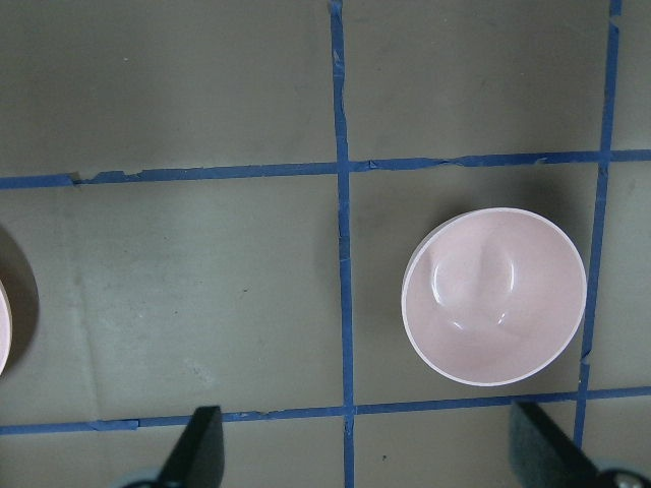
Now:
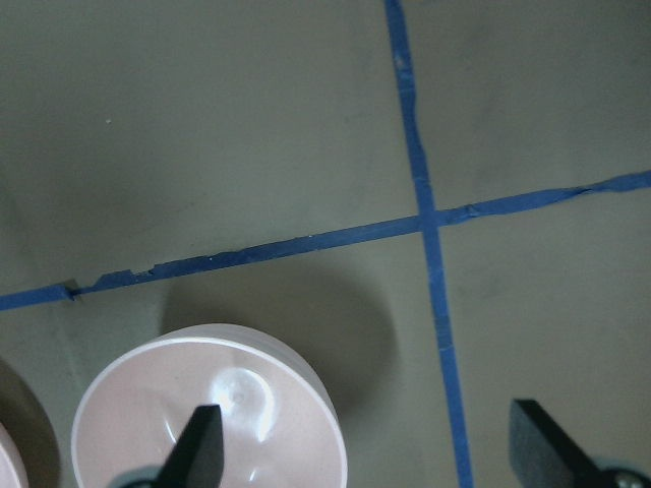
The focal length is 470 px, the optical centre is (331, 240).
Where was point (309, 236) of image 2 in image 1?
[259, 165]
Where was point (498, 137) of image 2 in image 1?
[395, 117]
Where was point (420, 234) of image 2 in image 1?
[336, 175]
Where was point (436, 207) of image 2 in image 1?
[349, 158]
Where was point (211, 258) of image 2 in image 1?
[186, 171]
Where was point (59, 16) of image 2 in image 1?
out of view
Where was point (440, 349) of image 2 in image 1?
[340, 259]
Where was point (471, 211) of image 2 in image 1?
[371, 165]
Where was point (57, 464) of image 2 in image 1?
[35, 318]
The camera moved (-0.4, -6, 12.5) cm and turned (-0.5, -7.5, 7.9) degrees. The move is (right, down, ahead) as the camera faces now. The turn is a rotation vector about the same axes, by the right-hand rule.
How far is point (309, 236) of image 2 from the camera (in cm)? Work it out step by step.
In image 1: (259, 165)
Lens distortion: small
With the camera's turn undone = (259, 165) rotated by (0.5, 7.5, -7.9) degrees = (311, 168)
Shift in y = 168 - 236 = -68 px
Pixels from centre = 168 - 240 = -72 px
Depth = (focal length * move down - pixels from centre * move ahead) / shift = (470 * (-6) - (-72) * 12.5) / (-68) = (-2820 - (-900)) / (-68) = -1920 / (-68) = 28.2 cm
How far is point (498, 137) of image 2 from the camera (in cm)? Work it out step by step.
In image 1: (395, 117)
Lens distortion: small
With the camera's turn undone = (395, 117) rotated by (0.5, 7.5, -7.9) degrees = (441, 97)
Shift in x = 441 - 498 = -57 px
Pixels from centre = 441 - 331 = 110 px
Depth = (focal length * move right - pixels from centre * move ahead) / shift = (470 * (-0.4) - 110 * 12.5) / (-57) = (-188 - 1375) / (-57) = -1563 / (-57) = 27.4 cm
